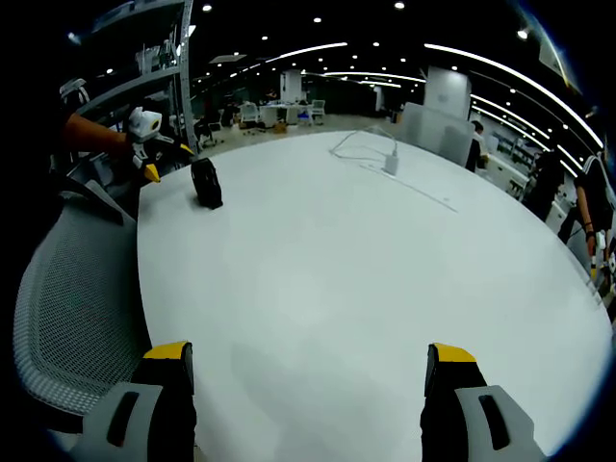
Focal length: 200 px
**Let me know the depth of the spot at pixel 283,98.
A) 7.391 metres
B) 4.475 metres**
B)

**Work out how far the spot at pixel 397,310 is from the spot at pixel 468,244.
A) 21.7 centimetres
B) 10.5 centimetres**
A)

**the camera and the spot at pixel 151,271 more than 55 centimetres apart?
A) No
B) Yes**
A)

